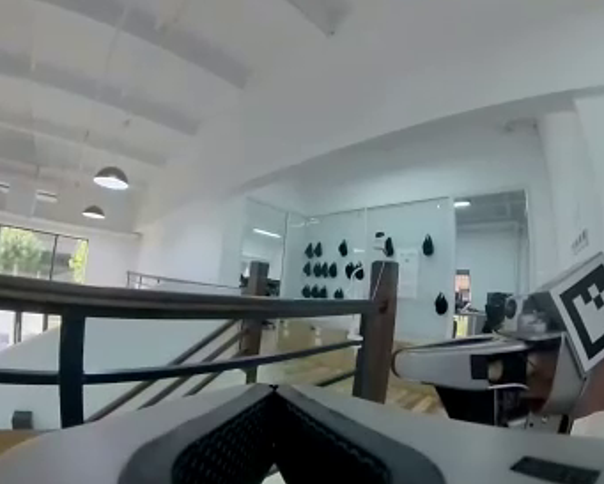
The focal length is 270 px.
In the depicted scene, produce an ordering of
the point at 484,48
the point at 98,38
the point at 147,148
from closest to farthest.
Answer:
the point at 484,48
the point at 98,38
the point at 147,148

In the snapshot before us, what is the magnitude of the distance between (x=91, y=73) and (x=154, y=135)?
1637mm

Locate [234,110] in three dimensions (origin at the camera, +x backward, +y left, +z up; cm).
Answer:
(-360.7, 95.1, 192.0)

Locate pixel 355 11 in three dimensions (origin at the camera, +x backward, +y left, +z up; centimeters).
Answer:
(-228.0, -59.0, 236.9)

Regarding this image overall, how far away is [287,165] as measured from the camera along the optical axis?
2.64 meters

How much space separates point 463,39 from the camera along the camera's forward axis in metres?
1.57

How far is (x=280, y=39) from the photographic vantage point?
2.80 metres

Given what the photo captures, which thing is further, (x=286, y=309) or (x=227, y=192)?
(x=227, y=192)

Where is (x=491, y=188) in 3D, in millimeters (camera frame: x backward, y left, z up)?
(-3165, -2500, 706)

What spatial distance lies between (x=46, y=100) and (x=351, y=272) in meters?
5.98

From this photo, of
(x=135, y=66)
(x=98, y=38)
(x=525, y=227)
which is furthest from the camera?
(x=525, y=227)

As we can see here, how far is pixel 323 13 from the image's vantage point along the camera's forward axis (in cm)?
230.8

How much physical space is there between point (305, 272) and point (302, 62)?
342.7 centimetres

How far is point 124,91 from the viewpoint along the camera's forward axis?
344.6 centimetres

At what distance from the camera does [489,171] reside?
3.20m

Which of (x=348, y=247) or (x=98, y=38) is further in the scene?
(x=348, y=247)

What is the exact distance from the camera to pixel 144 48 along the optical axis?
107.91 inches

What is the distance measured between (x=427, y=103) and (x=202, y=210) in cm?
350.7

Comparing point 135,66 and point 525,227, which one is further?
point 525,227

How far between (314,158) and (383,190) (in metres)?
2.11

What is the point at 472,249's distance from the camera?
6.47m

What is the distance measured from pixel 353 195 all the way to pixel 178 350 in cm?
357.1

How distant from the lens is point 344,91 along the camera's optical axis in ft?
7.45
